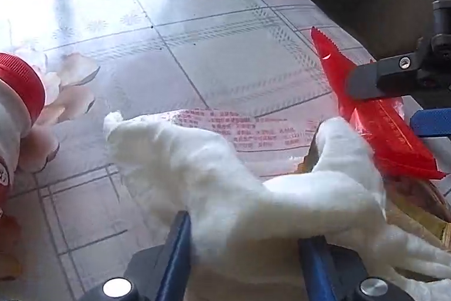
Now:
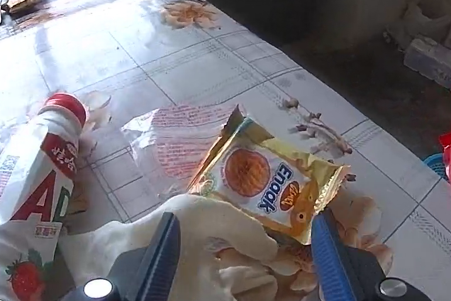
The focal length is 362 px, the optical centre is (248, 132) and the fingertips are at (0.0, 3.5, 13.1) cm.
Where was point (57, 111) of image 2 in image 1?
out of view
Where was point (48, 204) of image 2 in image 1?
out of view
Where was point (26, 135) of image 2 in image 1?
out of view
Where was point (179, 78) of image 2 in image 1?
[212, 57]
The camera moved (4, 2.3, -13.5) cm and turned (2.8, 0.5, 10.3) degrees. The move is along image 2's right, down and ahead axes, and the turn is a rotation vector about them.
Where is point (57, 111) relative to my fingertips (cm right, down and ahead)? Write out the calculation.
In image 1: out of view, so can't triangulate
Depth ≈ 25.4 cm
Right of the camera ≈ -14.9 cm
Down from the camera ≈ -1.7 cm
From the fingertips = (right, down, depth) − fingertips = (-14.9, -1.7, 25.4) − (0.0, 3.5, 13.1) = (-14.9, -5.2, 12.3) cm
Would closing now pinch that exact spot? no
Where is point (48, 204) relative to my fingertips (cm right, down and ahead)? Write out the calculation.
In image 1: out of view, so can't triangulate
Depth ≈ 19.8 cm
Right of the camera ≈ -12.5 cm
Down from the camera ≈ 4.5 cm
From the fingertips = (right, down, depth) − fingertips = (-12.5, 4.5, 19.8) − (0.0, 3.5, 13.1) = (-12.5, 1.0, 6.7) cm
Would closing now pinch that exact spot? no
